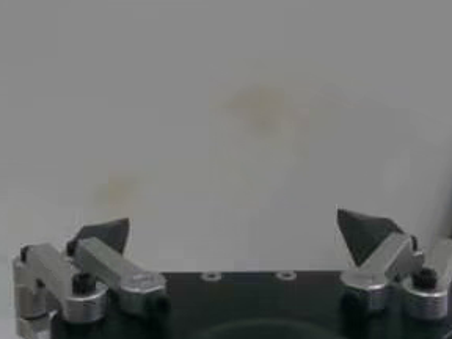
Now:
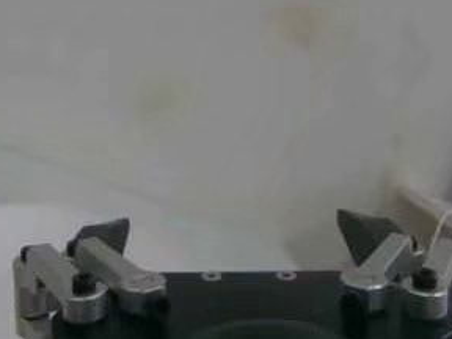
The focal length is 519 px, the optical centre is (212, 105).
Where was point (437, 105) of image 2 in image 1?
[403, 184]
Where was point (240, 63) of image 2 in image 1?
[196, 151]
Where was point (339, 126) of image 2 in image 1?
[302, 209]
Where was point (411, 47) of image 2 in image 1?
[371, 126]
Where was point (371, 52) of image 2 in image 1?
[329, 133]
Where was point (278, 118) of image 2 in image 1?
[238, 204]
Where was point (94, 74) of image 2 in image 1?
[50, 168]
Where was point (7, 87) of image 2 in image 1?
out of view
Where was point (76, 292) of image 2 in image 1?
on the gripper
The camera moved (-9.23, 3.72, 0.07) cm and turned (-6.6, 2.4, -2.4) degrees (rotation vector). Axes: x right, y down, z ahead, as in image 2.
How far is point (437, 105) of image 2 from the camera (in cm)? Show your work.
In image 1: (403, 184)
Lens distortion: small
Without the rotation = (403, 184) rotated by (6.6, -2.4, 2.4) degrees = (375, 130)
Parallax in x = 375 - 437 = -62 px
Pixels from centre = 375 - 212 = 163 px
Depth = (focal length · move right - pixels from centre · move ahead) / parallax = (519 · (-9.23) - 163 · 0.07) / (-62) = (-4790.37 - 11.41) / (-62) = -4801.78 / (-62) = 77.4 cm
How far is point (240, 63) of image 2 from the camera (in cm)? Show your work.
In image 1: (196, 151)
Lens distortion: small
Without the rotation = (196, 151) rotated by (6.6, -2.4, 2.4) degrees = (174, 90)
Parallax in x = 174 - 240 = -66 px
Pixels from centre = 174 - 212 = -38 px
Depth = (focal length · move right - pixels from centre · move ahead) / parallax = (519 · (-9.23) - (-38) · 0.07) / (-66) = (-4790.37 - (-2.66)) / (-66) = -4787.71 / (-66) = 72.5 cm
